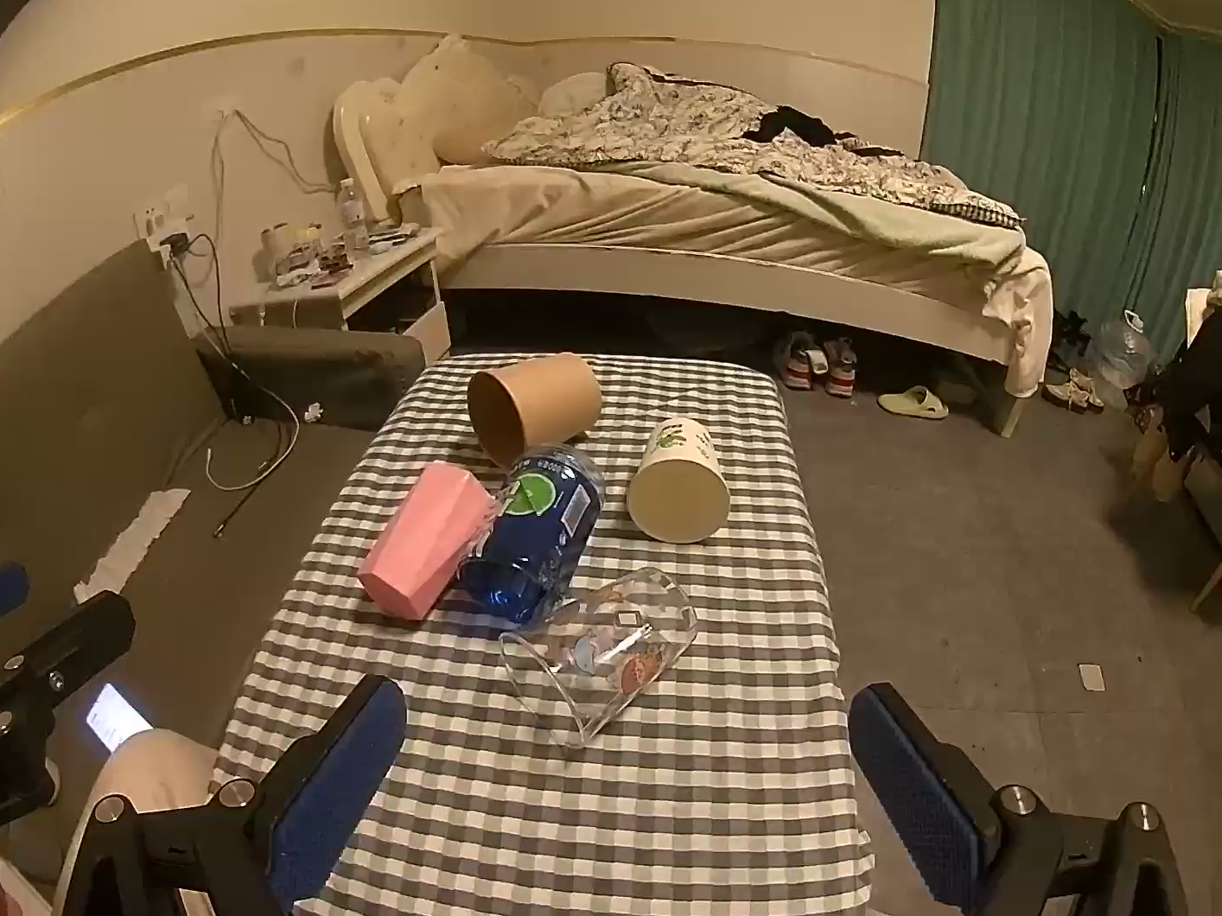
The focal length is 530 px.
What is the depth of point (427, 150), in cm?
136.3
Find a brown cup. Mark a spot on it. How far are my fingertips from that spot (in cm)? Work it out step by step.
Where the fingertips would meet: pixel (633, 674), depth ≈ 12.9 cm
Brown cup: pixel (536, 407), depth ≈ 40.0 cm
Forward = object depth - fingertip depth = 40.0 - 12.9 = 27.1 cm
Right of the fingertips ≈ -7.3 cm
Down from the fingertips ≈ -12.9 cm
Straight-line distance = sqrt(forward^2 + right^2 + down^2) = sqrt(27.1^2 + (-7.3)^2 + (-12.9)^2) = 30.9 cm
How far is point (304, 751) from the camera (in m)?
0.070
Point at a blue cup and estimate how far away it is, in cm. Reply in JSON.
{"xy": [544, 537], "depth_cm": 31.7}
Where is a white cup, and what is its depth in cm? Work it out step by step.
Pixel: (683, 485)
Opposite edges: (654, 429), (691, 542)
Span in pixels = sqrt((691 - 654)^2 + (542 - 429)^2) = 119 px
Actual span ≈ 8.9 cm
Depth = focal length * actual span / span in pixels = 530 * 8.9 / 119 = 39.6 cm
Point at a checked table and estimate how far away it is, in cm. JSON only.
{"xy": [544, 856], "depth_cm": 23.8}
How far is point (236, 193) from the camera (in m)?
0.838
